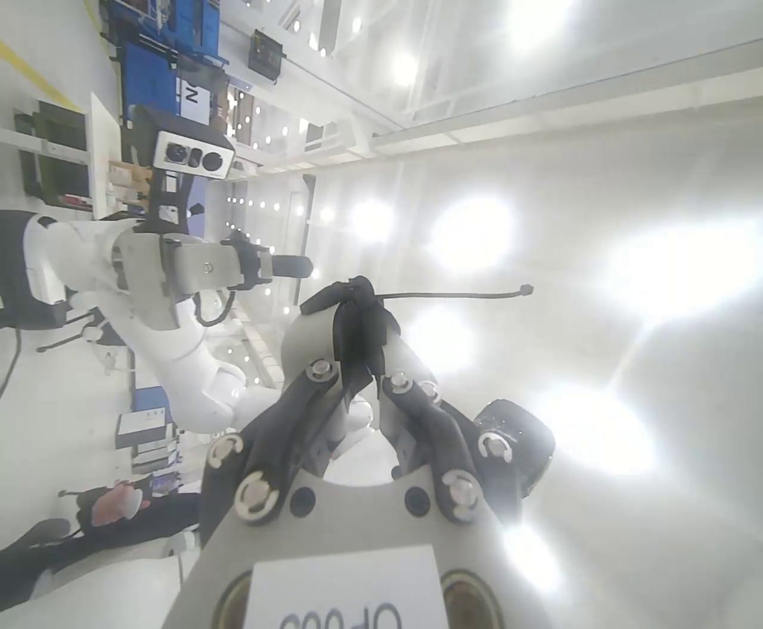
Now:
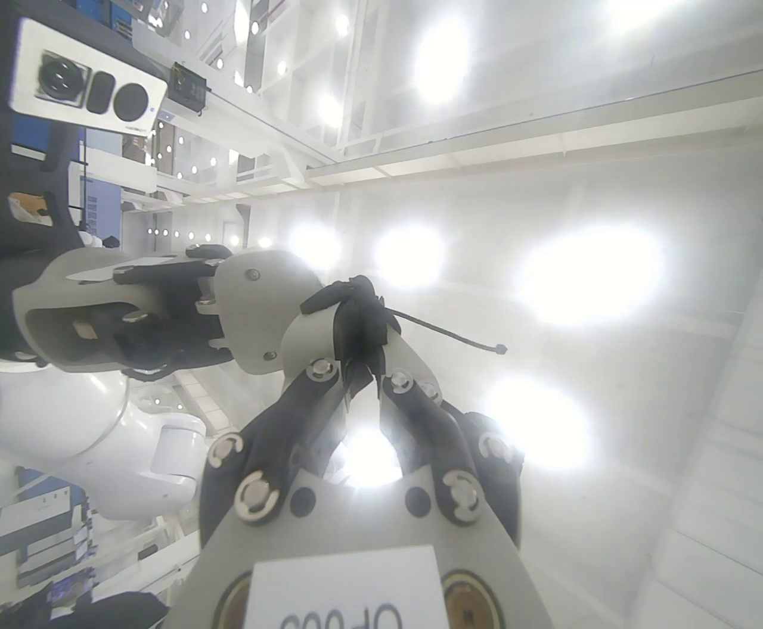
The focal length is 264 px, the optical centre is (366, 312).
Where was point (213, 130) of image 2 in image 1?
[286, 99]
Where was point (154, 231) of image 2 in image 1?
[232, 199]
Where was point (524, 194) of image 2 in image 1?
[629, 163]
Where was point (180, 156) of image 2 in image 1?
[257, 126]
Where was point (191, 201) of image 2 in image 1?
[264, 171]
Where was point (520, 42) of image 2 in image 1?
out of view
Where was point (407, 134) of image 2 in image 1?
[487, 93]
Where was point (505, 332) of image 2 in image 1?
[578, 326]
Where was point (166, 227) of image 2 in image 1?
[242, 196]
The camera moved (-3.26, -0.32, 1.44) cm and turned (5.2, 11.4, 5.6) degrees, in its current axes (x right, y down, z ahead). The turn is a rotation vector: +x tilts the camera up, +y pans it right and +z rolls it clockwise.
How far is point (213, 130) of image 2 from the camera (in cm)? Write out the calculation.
Same point in image 1: (286, 99)
Lens distortion: small
With the camera's turn undone = (286, 99) rotated by (-5.2, -11.4, -5.6) degrees = (211, 131)
Parallax in x = 211 − 213 = -2 px, too small to triangulate
Depth by eye ≈ 490.7 cm
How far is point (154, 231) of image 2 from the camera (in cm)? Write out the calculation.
Same point in image 1: (232, 199)
Lens distortion: small
With the camera's turn undone = (232, 199) rotated by (-5.2, -11.4, -5.6) degrees = (153, 231)
Parallax in x = 153 − 154 = -1 px, too small to triangulate
Depth by eye ≈ 662.4 cm
